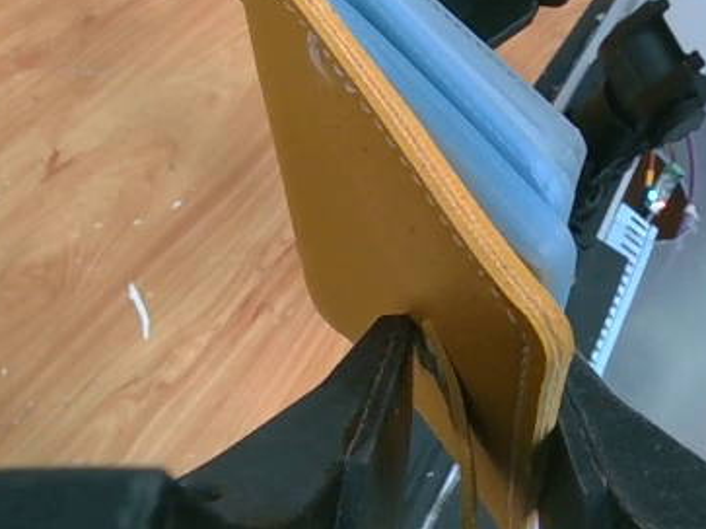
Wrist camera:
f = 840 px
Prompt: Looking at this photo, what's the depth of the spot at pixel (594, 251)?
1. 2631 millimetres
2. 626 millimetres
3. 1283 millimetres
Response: 2

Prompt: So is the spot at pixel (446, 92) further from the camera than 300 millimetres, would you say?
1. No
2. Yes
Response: 1

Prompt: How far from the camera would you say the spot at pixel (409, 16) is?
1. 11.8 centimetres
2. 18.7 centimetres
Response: 1

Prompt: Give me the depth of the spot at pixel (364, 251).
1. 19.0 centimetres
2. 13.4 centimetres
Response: 2

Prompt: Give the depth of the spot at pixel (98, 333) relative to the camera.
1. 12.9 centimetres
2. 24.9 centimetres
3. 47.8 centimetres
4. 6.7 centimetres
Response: 3

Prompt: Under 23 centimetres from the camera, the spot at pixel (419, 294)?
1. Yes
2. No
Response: 1

